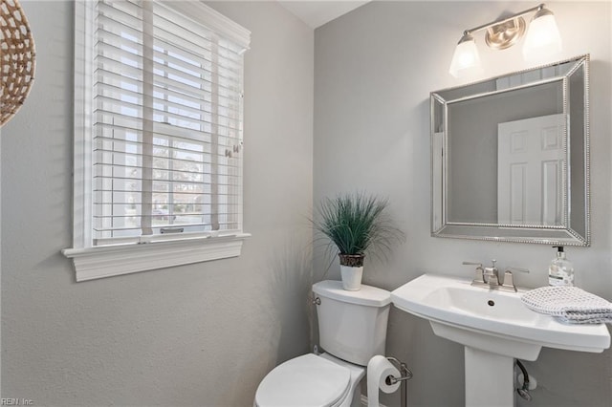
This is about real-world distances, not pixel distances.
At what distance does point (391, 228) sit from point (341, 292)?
1.47 ft

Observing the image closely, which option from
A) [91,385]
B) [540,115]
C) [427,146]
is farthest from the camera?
[427,146]

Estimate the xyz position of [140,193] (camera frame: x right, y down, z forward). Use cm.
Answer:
(-65, -4, 116)

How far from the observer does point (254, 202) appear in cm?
161

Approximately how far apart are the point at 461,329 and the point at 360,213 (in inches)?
29.2

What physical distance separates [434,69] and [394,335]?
1.43 metres

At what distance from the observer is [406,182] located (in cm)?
159

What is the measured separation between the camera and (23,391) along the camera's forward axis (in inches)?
35.6

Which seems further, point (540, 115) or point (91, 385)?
point (540, 115)

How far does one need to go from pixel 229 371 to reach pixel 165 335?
0.42 meters

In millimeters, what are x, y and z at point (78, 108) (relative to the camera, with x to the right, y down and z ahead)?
(-763, -320, 994)

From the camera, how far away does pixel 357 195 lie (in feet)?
5.84

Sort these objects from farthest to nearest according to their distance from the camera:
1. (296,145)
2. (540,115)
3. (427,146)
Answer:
(296,145) → (427,146) → (540,115)

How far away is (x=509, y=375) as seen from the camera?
104 centimetres

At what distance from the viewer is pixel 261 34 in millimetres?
1652

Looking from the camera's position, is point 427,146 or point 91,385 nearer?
point 91,385

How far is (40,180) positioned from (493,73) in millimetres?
1813

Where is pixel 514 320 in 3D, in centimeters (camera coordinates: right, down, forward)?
(80, 45, 113)

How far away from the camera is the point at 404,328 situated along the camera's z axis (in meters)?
1.59

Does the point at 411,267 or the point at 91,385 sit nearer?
the point at 91,385

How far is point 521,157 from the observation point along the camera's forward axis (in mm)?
1272

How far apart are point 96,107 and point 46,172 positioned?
0.89 ft

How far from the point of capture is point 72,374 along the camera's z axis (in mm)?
992
